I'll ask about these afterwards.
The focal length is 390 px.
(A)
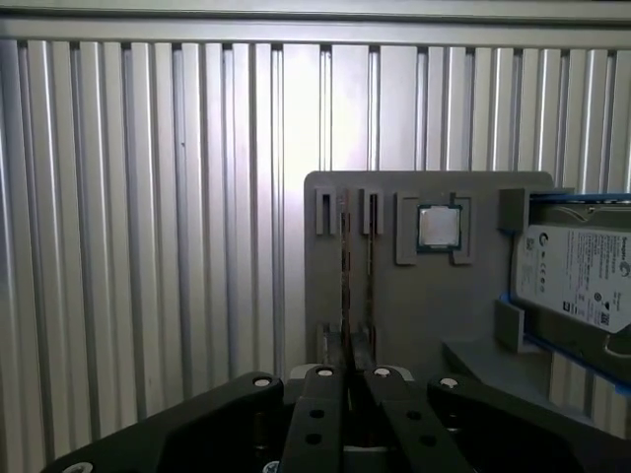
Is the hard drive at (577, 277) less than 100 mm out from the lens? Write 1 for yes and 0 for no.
0
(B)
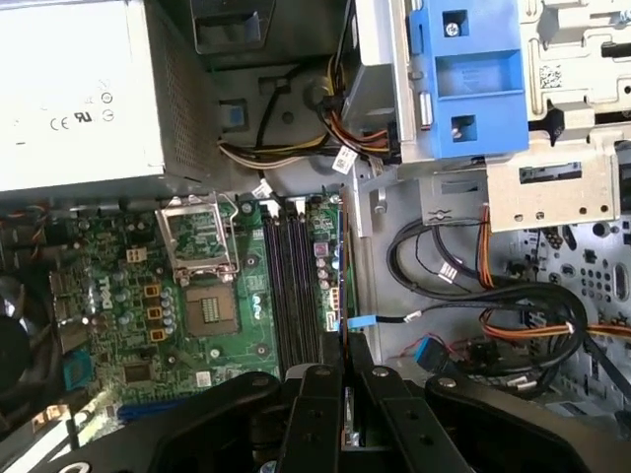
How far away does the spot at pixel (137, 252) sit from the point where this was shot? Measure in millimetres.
307
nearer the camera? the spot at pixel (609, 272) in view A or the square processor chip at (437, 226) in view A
spot at pixel (609, 272) in view A
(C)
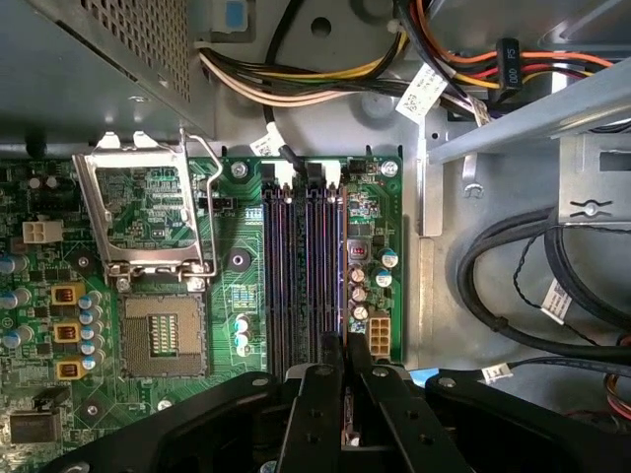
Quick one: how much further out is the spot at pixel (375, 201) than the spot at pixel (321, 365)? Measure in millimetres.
59
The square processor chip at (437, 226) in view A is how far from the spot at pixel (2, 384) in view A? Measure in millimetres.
388
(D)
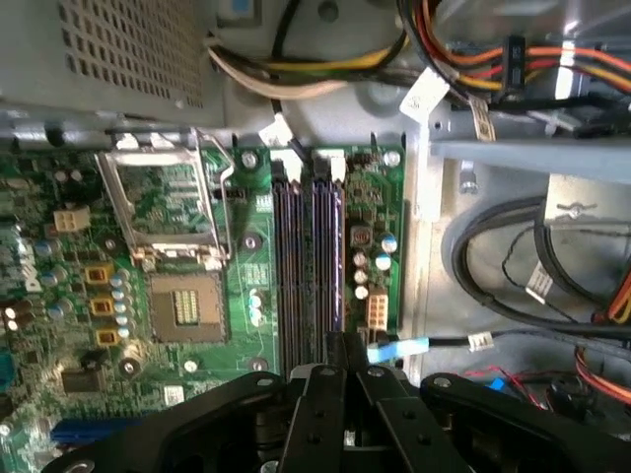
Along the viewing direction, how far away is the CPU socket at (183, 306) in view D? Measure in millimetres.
216
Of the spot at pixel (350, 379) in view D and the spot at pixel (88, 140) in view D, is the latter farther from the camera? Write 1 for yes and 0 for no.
1
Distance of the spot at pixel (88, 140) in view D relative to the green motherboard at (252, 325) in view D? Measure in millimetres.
131
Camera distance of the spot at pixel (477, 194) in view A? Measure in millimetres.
316
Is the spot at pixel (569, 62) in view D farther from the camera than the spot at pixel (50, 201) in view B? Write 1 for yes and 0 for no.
0
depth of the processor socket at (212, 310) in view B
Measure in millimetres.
319
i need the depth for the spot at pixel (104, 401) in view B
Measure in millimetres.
324
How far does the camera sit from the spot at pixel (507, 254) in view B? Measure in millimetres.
338
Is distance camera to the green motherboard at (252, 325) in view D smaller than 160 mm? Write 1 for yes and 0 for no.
0
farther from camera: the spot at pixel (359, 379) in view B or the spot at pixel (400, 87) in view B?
spot at pixel (400, 87) in view B
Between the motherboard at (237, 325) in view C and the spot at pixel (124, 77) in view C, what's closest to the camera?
spot at pixel (124, 77) in view C
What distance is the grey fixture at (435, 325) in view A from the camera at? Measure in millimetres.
326
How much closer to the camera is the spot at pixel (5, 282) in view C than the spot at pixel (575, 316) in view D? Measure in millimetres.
43
